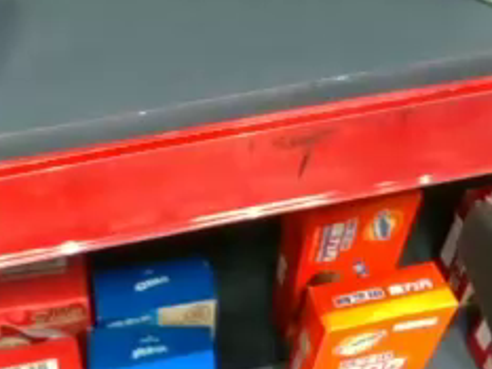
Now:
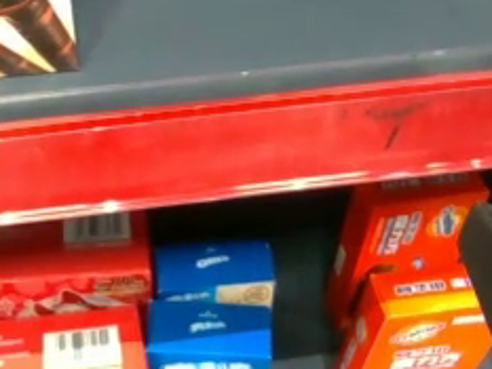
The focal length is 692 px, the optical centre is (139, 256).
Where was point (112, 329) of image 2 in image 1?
[52, 363]
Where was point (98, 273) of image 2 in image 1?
[34, 304]
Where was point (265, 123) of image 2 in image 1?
[170, 161]
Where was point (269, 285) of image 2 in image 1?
[210, 303]
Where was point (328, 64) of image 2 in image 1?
[231, 95]
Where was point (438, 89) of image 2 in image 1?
[344, 114]
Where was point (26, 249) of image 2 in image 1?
out of view
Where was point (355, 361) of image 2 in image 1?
out of view
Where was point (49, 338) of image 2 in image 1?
out of view
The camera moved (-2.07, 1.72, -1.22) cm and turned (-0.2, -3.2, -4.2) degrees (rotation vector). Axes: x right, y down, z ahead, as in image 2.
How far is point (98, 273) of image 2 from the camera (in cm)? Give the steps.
Same point in image 1: (34, 304)
Lens distortion: small
Without the rotation = (34, 304) rotated by (0.2, 3.2, 4.2) degrees = (70, 295)
Shift in x = 70 − 98 = -28 px
Pixels from centre = 70 − 139 = -69 px
Depth = (focal length × move right − pixels from centre × move ahead) / shift = (692 × (-2.07) − (-69) × (-1.22)) / (-28) = (-1432.44 − 84.18) / (-28) = -1516.62 / (-28) = 54.2 cm
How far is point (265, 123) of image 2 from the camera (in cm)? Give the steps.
Same point in image 1: (170, 161)
Lens distortion: small
Without the rotation = (170, 161) rotated by (0.2, 3.2, 4.2) degrees = (216, 162)
Shift in x = 216 − 265 = -49 px
Pixels from centre = 216 − 139 = 77 px
Depth = (focal length × move right − pixels from centre × move ahead) / shift = (692 × (-2.07) − 77 × (-1.22)) / (-49) = (-1432.44 − (-93.94)) / (-49) = -1338.5 / (-49) = 27.3 cm
